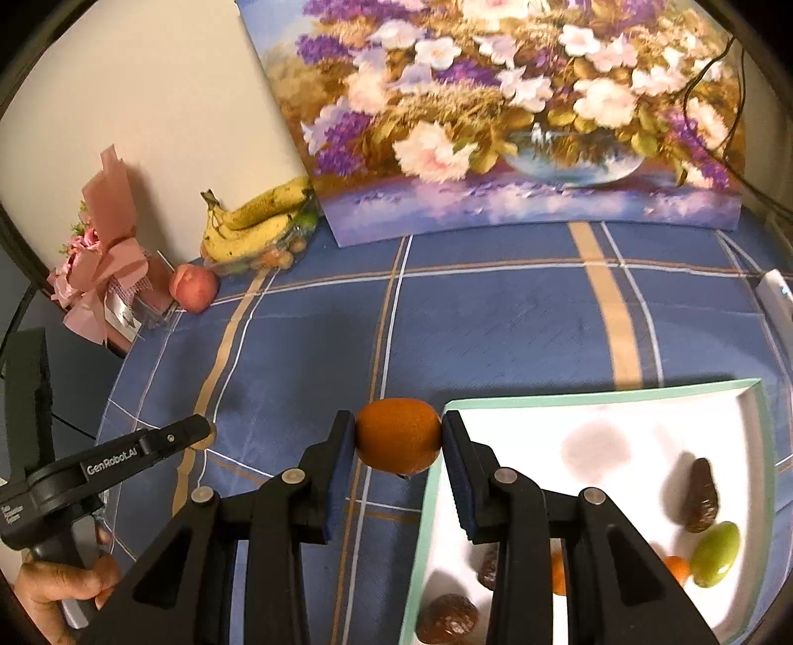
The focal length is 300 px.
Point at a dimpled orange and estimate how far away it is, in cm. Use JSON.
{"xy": [397, 433], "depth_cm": 11.1}
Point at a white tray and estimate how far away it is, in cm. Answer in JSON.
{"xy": [629, 444], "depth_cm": 16.3}
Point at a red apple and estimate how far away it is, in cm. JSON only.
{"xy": [194, 285], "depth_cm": 40.4}
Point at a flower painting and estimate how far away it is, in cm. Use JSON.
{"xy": [427, 115], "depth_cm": 24.6}
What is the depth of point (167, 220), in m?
0.469
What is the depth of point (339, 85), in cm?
23.1
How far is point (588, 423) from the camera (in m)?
0.183
